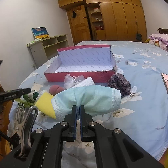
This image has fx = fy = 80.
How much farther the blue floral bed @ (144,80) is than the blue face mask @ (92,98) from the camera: 111 mm.
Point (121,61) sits 355 mm from the camera.
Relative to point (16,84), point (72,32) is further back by 1962 mm.
